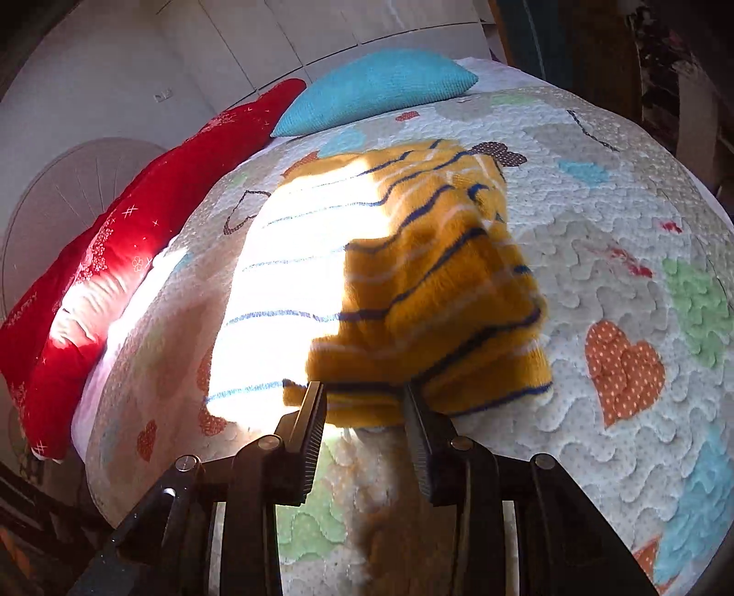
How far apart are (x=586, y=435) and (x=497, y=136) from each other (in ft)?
1.119

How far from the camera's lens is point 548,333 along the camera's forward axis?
136 millimetres

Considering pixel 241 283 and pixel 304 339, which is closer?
pixel 304 339

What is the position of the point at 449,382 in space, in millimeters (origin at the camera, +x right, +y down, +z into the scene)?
(39, 30, 120)

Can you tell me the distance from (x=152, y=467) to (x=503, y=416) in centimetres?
29.5

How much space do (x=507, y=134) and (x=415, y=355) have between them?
13.21 inches

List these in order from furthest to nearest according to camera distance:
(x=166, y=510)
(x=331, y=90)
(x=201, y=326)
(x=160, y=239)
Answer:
(x=160, y=239) > (x=331, y=90) > (x=201, y=326) > (x=166, y=510)

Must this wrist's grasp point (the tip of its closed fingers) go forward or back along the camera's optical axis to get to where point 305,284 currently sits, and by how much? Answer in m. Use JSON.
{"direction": "forward", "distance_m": 0.022}

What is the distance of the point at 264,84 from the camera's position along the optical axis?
151.1cm

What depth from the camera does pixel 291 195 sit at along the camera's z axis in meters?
0.243

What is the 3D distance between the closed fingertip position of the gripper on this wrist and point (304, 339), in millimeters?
38

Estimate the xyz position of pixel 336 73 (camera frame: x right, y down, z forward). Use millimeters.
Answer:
(-57, -528, 444)

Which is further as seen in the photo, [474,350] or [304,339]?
[304,339]

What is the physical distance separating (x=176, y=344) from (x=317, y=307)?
0.806ft

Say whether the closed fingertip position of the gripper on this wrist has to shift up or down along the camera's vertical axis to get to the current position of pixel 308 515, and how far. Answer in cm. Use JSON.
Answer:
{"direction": "down", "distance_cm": 7.5}

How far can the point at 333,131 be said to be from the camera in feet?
1.519

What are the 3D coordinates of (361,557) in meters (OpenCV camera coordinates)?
(0.000, 0.125, 0.105)

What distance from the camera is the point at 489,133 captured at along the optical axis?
0.283 meters

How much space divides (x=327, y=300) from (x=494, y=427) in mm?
106

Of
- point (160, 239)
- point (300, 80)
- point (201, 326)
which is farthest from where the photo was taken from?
point (300, 80)

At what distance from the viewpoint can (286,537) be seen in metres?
0.121

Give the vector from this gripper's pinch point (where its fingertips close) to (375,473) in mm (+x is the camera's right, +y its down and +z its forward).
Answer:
(5, 46, 1)

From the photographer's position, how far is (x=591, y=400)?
105 mm

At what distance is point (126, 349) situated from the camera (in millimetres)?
342

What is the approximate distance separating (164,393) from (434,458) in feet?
0.949

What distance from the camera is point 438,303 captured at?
100 mm
